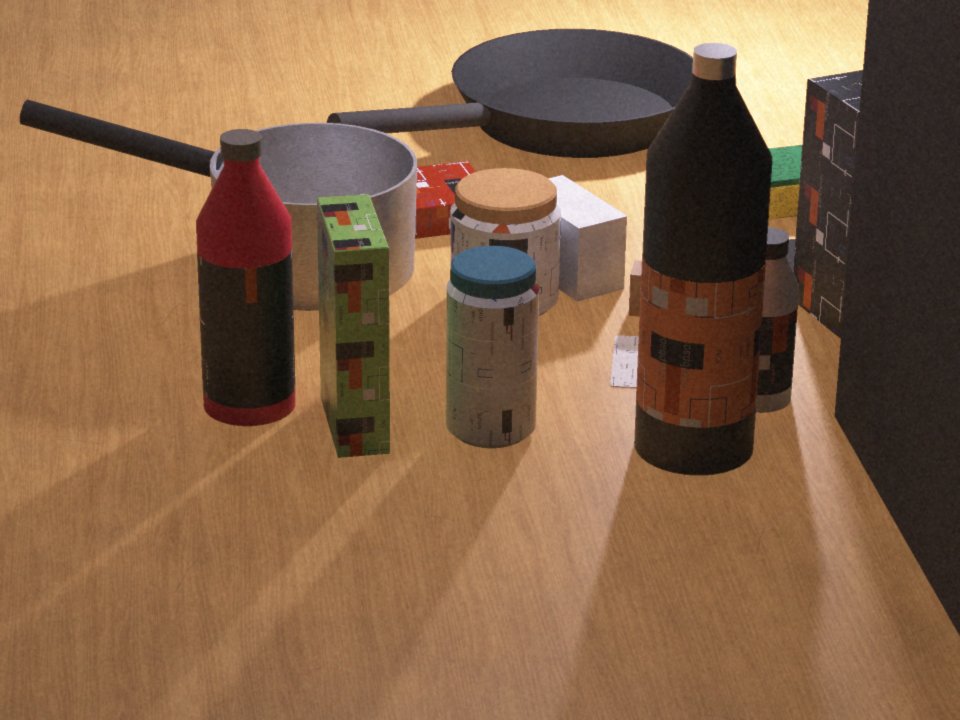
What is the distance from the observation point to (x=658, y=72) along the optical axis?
8.503 ft

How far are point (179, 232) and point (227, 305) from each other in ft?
1.19

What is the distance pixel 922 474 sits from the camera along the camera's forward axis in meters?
1.82

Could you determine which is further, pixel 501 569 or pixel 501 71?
pixel 501 71

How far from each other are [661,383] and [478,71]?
72.6 cm

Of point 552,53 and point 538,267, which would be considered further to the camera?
point 552,53

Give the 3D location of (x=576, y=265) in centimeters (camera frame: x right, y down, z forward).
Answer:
(7.8, -7.7, 218.2)

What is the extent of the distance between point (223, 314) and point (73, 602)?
0.28 meters

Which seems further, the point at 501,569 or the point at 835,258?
the point at 835,258

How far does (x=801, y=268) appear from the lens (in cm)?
217.7

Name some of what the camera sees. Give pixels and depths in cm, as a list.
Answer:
- jar (491, 346): 193.2 cm

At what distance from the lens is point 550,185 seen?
2151 mm

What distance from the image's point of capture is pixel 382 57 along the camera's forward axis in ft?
8.78

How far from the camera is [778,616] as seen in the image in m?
1.78

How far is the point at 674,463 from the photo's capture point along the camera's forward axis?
1.95 m

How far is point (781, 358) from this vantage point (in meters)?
2.01

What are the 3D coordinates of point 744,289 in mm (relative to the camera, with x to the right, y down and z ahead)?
(186, -49, 1885)

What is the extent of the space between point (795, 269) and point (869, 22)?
351 millimetres
